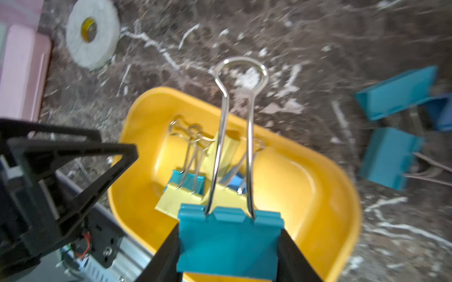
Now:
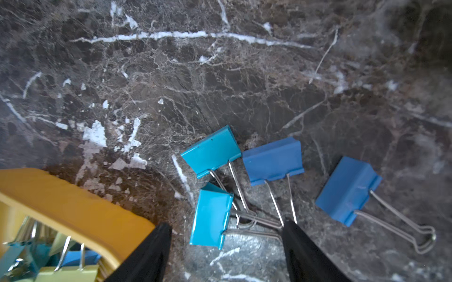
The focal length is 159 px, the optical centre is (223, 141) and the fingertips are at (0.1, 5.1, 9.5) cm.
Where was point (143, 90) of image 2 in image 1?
[306, 37]
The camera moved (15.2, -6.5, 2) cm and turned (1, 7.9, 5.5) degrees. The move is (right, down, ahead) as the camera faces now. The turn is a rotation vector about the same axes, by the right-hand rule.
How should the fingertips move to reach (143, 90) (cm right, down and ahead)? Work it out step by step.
Same point in image 1: (306, 37)
Lens distortion: small
Corrected for the turn = (306, 37) rotated by (-1, -7.9, -5.5) degrees = (270, 40)
Shift in x = 270 − 143 = 127 px
Pixels from centre = 270 − 223 = 47 px
Depth = (focal length × move right − pixels from centre × move ahead) / shift = (159 × 15.2 − 47 × 2) / 127 = (2416.8 − 94) / 127 = 2322.8 / 127 = 18.3 cm
Right of the camera ≈ -9.3 cm
Down from the camera ≈ -5.5 cm
Offset = (right, down, depth) − fingertips = (-9.3, -5.5, 18.3) − (0.1, 5.1, 9.5) = (-9.4, -10.6, 8.8) cm
Would the fingertips close on that exact spot? no
